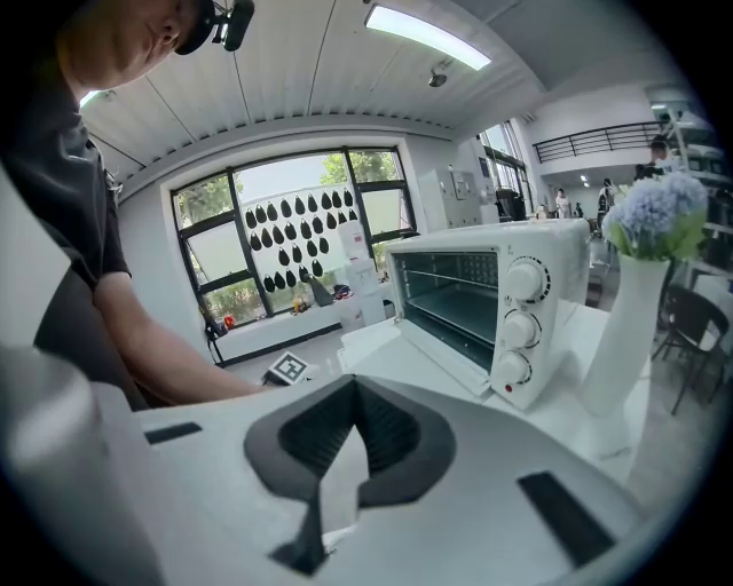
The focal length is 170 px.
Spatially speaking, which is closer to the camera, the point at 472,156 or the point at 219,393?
the point at 219,393

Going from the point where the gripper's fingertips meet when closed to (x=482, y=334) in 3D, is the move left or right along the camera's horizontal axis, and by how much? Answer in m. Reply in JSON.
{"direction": "right", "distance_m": 0.235}

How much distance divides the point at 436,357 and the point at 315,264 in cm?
239.9

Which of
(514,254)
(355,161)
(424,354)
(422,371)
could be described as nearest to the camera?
(514,254)

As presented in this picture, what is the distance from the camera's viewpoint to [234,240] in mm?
2059

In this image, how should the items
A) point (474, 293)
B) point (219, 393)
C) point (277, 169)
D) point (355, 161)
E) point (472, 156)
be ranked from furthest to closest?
1. point (472, 156)
2. point (355, 161)
3. point (277, 169)
4. point (474, 293)
5. point (219, 393)

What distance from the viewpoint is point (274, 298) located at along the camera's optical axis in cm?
241.1

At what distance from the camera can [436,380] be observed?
30.8 centimetres

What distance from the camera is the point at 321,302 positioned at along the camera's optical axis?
2362 millimetres

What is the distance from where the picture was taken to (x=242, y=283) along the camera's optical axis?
86.57 inches

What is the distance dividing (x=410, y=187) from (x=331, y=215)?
4.599 feet

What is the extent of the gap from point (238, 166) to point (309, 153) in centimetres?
105.2

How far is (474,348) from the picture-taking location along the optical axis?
0.321 m

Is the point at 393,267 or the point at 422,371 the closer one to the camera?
the point at 422,371

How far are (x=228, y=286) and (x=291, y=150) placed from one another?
2160mm

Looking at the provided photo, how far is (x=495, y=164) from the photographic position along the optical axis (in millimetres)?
3244

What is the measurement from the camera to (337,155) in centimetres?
228.9

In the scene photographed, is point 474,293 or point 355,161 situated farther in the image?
point 355,161

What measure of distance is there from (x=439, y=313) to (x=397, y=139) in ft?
10.412

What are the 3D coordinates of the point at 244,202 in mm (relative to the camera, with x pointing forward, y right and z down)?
(2019, -1598, -1272)

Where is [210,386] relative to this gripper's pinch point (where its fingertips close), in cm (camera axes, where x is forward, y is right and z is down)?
(10.4, -23.5, 10.1)

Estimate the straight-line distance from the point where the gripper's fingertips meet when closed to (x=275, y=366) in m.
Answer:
0.284

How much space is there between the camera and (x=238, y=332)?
6.754 feet

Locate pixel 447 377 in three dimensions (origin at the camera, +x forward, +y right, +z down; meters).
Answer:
(0.307, 0.180, 0.172)

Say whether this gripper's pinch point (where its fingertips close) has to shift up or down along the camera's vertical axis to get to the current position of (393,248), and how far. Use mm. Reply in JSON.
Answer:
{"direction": "up", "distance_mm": 169}

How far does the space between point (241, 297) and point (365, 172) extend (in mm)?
2716

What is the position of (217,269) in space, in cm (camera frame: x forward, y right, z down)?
(205.4, -200.5, -32.3)
